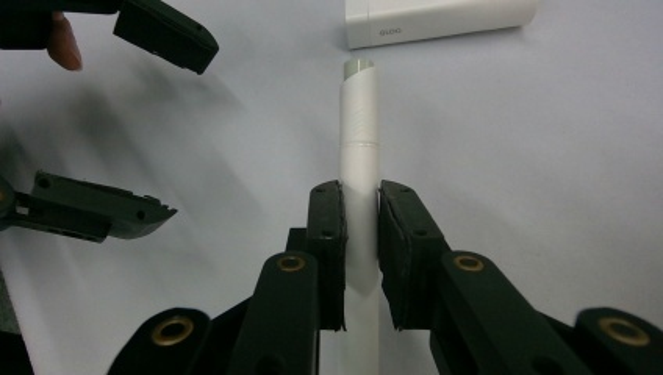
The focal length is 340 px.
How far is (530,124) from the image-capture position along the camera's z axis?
0.478 feet

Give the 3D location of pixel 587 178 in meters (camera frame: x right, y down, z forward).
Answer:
(0.101, -0.004, 0.133)

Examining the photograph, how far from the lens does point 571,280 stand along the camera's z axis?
119 mm

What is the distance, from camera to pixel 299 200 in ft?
0.488

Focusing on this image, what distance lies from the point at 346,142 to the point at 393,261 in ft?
0.131

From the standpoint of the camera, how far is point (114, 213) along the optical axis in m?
0.103

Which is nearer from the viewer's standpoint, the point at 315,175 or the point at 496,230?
the point at 496,230

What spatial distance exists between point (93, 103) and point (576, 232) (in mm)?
246

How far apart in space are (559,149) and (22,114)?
28.3 cm

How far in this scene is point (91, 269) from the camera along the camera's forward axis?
0.496ft

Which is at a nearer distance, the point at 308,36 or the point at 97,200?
the point at 97,200

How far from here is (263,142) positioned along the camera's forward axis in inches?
6.46

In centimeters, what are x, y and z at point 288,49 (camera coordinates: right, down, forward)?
(-2.3, -7.7, 18.6)

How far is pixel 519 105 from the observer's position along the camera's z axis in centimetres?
15.0

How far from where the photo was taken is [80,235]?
104 mm

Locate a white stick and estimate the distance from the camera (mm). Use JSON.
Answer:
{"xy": [360, 132], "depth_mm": 102}

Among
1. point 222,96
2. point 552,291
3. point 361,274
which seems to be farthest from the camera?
point 222,96

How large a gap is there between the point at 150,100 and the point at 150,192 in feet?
0.189
